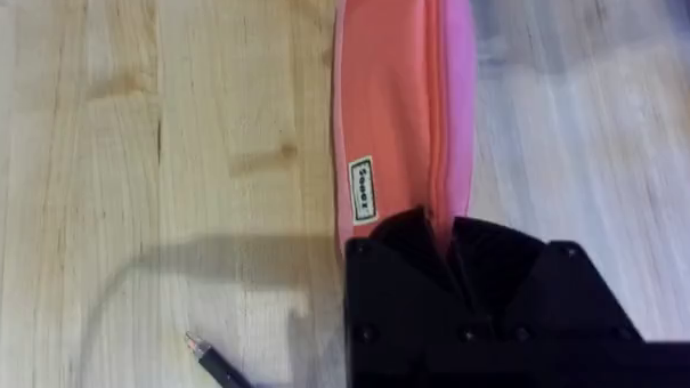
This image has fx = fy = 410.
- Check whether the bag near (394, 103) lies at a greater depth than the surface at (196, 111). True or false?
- false
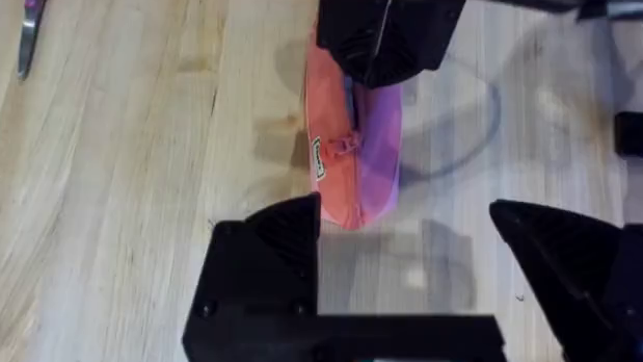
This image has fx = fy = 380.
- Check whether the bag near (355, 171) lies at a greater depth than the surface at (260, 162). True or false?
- false
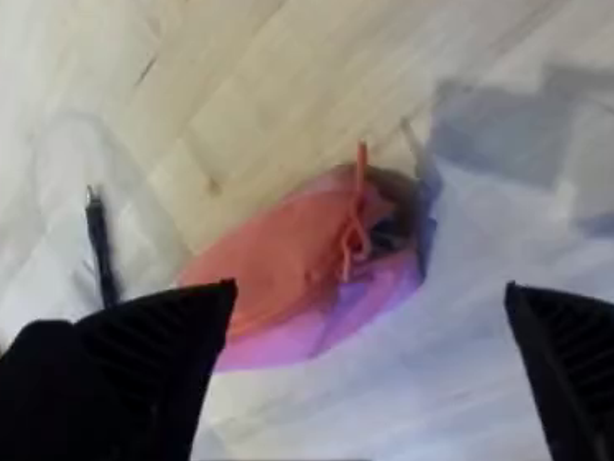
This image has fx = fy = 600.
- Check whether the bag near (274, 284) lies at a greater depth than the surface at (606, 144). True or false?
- true
